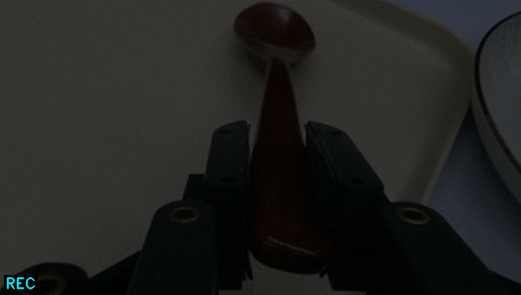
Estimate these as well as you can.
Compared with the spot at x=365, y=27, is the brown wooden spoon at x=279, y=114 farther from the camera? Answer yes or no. No.
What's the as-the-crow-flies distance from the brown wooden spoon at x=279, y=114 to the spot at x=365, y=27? 0.122 meters.
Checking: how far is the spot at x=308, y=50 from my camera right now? 0.193 meters.
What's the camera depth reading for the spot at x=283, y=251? 0.077 meters.
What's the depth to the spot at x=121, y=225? 0.139 meters.
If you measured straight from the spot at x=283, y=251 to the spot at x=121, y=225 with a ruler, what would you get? 0.083 meters.
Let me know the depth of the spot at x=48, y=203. 0.139 meters.
